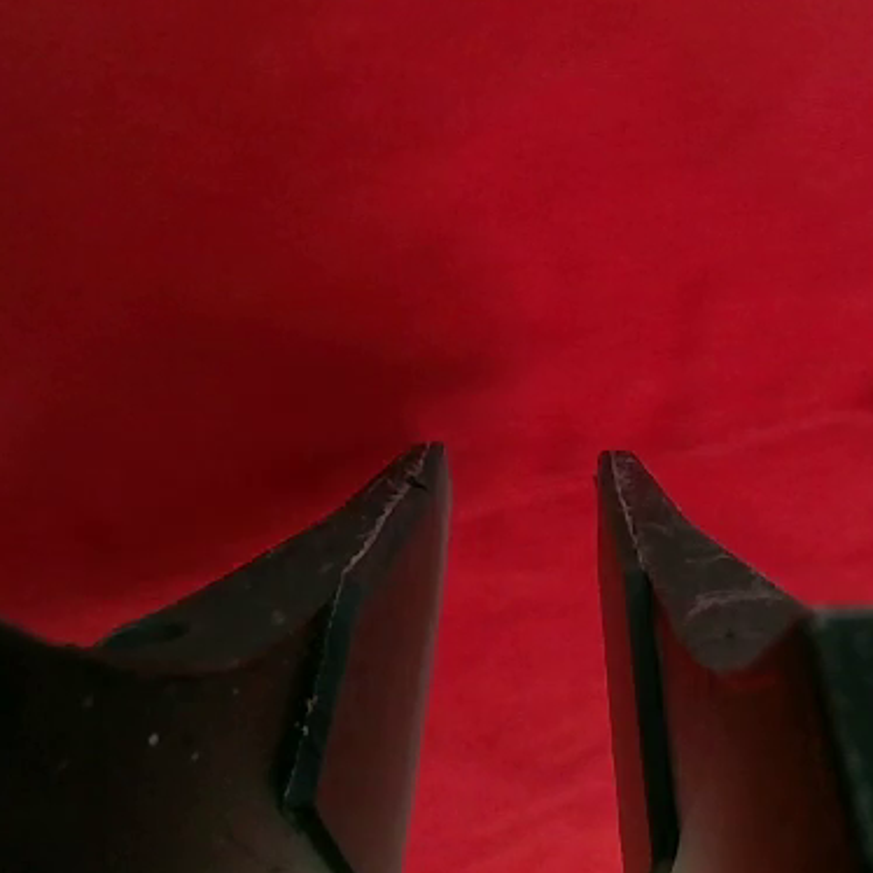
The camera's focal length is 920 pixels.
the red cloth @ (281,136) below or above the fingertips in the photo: above
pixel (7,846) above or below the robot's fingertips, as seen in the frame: below
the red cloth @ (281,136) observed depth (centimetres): 12
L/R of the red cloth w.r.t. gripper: left
